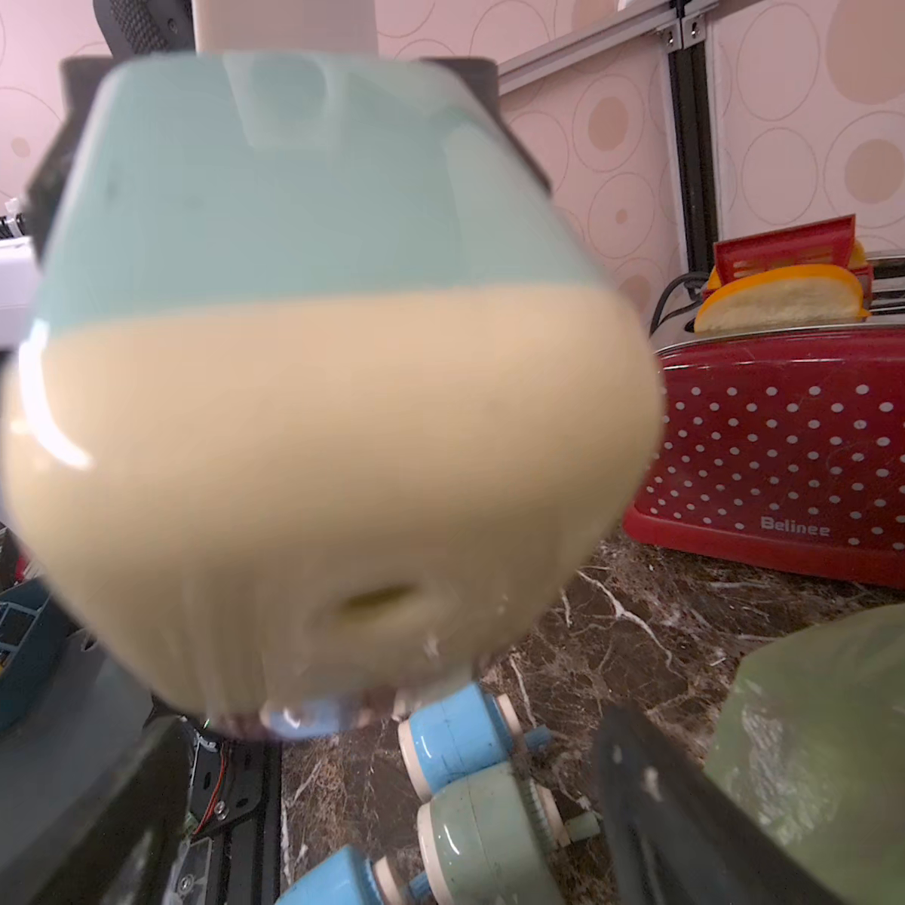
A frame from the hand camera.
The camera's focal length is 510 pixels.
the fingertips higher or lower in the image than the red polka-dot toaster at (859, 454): Lower.
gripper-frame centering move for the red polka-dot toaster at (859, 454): 31.4 cm right and 6.9 cm down.
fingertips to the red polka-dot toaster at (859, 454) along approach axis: 24.9 cm.
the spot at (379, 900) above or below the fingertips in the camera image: Below.
